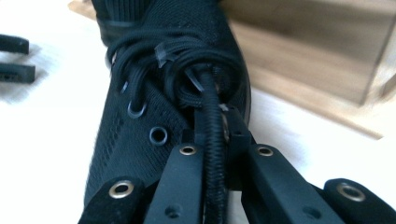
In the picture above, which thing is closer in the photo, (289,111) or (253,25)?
(289,111)

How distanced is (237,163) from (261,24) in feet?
0.750

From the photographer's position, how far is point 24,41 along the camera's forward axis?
0.284 metres

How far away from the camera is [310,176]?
162mm

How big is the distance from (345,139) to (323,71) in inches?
2.85

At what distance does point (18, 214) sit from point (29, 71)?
168mm

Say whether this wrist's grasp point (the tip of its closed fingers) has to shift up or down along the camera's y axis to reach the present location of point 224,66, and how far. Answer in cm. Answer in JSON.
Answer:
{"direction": "up", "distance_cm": 3.0}

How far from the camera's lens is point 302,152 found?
17.3 centimetres

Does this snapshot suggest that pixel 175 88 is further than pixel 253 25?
No

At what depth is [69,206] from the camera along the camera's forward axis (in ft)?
0.577

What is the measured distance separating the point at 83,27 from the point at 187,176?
13.23 inches

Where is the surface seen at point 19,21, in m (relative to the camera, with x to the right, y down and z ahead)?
(-0.304, -0.154, 0.345)

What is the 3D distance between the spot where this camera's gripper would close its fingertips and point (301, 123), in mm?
113

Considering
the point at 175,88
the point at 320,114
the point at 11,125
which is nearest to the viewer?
the point at 175,88

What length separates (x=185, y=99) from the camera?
0.324 ft

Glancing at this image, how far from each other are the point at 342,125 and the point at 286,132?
0.158 ft

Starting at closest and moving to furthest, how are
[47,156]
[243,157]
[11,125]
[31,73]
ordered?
[243,157] < [47,156] < [11,125] < [31,73]

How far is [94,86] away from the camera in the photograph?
0.244 m

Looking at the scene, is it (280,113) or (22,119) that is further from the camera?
(22,119)

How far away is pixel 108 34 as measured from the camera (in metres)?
0.218

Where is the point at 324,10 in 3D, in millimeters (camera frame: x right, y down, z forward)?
(159, -127, 252)

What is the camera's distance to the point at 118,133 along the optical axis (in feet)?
0.350

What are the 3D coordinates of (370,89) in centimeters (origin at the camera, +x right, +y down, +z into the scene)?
(15.8, -2.1, 18.4)

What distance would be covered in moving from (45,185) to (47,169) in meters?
0.015

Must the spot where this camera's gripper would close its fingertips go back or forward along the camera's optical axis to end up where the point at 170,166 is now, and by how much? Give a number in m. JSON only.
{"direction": "back", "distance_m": 0.046}

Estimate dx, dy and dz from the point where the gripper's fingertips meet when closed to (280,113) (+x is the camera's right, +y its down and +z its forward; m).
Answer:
(0.070, -0.005, 0.080)

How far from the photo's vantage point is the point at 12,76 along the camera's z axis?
0.241m
